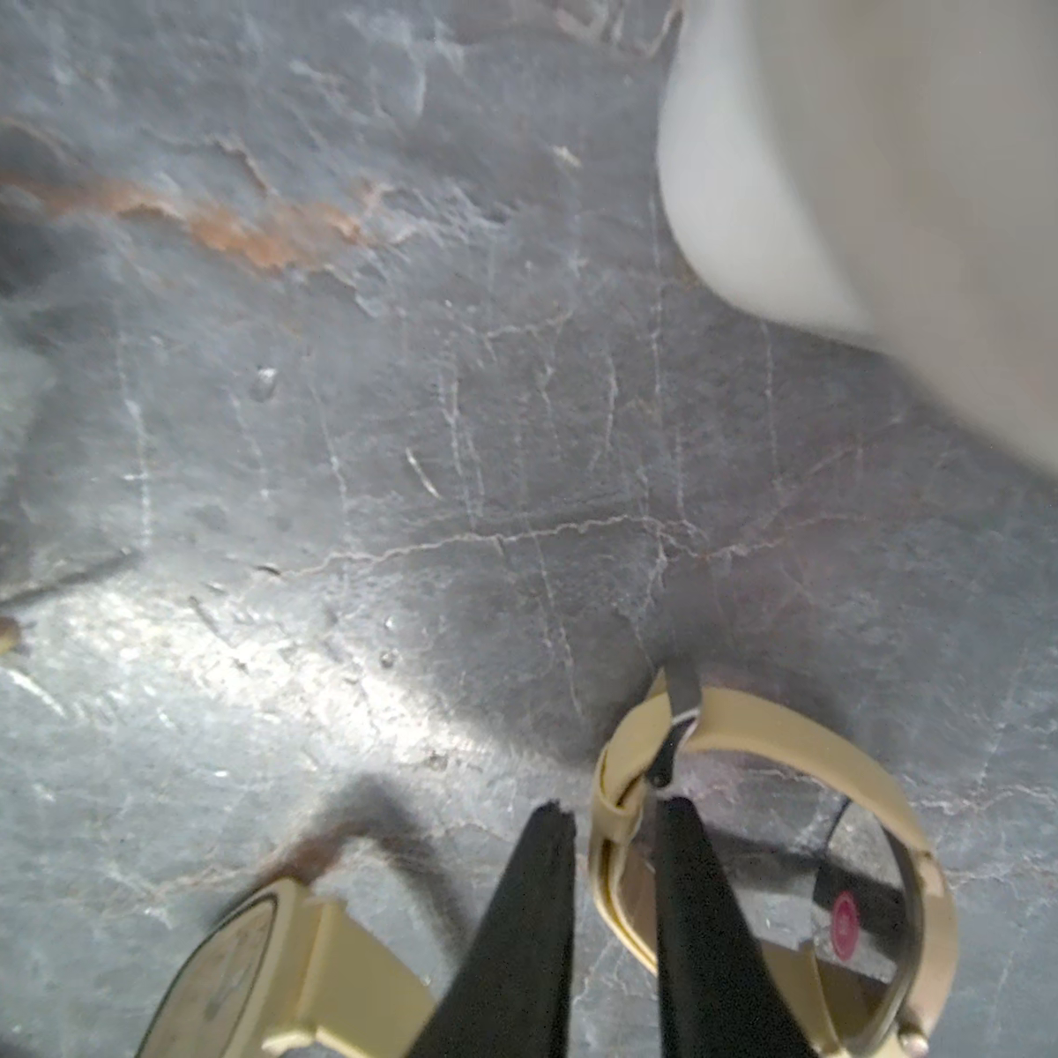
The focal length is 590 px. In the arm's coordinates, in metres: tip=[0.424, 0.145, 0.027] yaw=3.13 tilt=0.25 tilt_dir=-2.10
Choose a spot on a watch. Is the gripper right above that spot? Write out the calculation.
Watch: at (288, 979)
Spot straight below the gripper: (611, 847)
Offset right in the picture ≈ -0.050 m
Offset up in the picture ≈ -0.015 m
Picture right, in the arm's axes = (cos(yaw), sin(yaw)) = (cos(3.13), sin(3.13)) = (-1.000, 0.012)
Picture up, in the arm's axes = (-sin(yaw), cos(yaw)) = (-0.012, -1.000)
Move = offset right * picture right + offset up * picture up = -0.050 * (-1.000, 0.012) + (-0.015) * (-0.012, -1.000) = (0.050, 0.014) m
Target = tip + move = (0.424, 0.145) + (0.050, 0.014) = (0.474, 0.159) m
Length of the move = sqrt(0.050^2 + 0.014^2) = 0.052 m
Lined up (within 0.02 m)? 0.052 >= 0.02, so no
